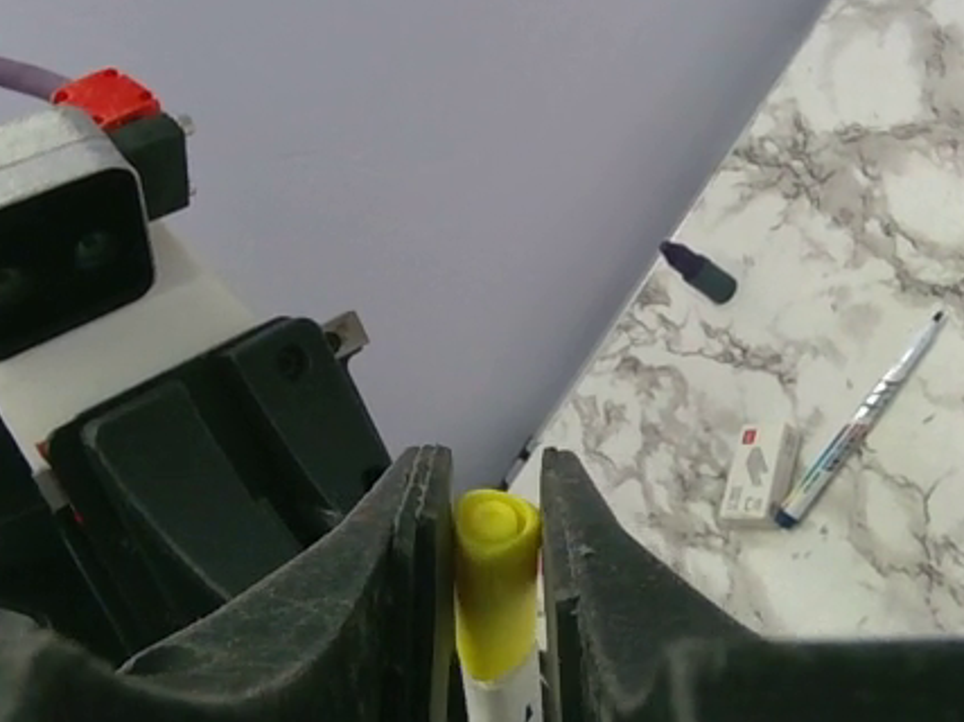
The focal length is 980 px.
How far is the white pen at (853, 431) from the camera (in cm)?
49.7
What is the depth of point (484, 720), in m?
0.160
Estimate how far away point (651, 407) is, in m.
0.641
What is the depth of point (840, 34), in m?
0.668
